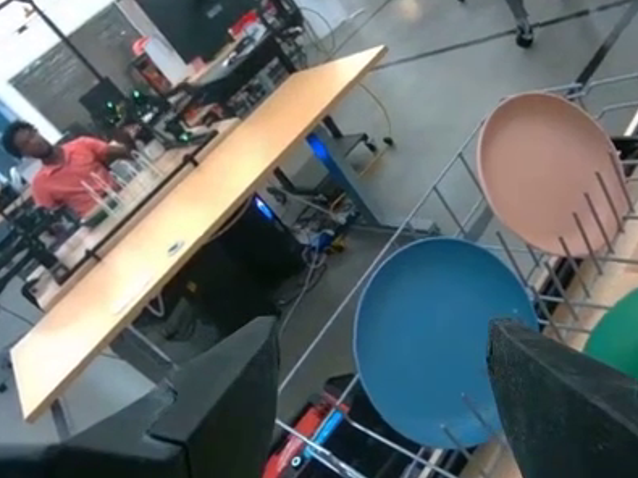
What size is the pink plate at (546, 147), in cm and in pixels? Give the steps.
Actual size ≈ 19.5 cm
Edge pixels: (491, 114), (613, 236)
Apparent size = √((613 − 491)² + (236 − 114)²) = 173 px
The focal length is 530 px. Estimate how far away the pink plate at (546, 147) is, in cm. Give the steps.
Distance from the camera = focal length × actual size ÷ apparent size = 530 × 19.5 ÷ 173 = 59.7 cm
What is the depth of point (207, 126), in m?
2.727
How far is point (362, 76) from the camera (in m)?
2.025
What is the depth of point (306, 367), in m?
2.173
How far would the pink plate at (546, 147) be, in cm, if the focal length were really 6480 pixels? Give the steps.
Distance from the camera = focal length × actual size ÷ apparent size = 6480 × 19.5 ÷ 173 = 730.4 cm
